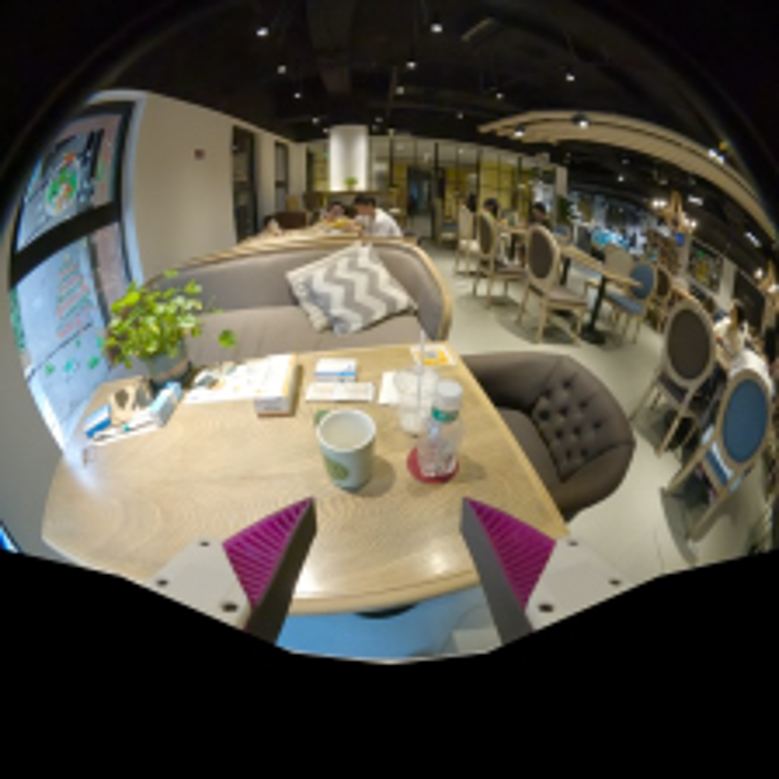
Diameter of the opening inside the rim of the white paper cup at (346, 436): 79 millimeters
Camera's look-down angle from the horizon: 39°
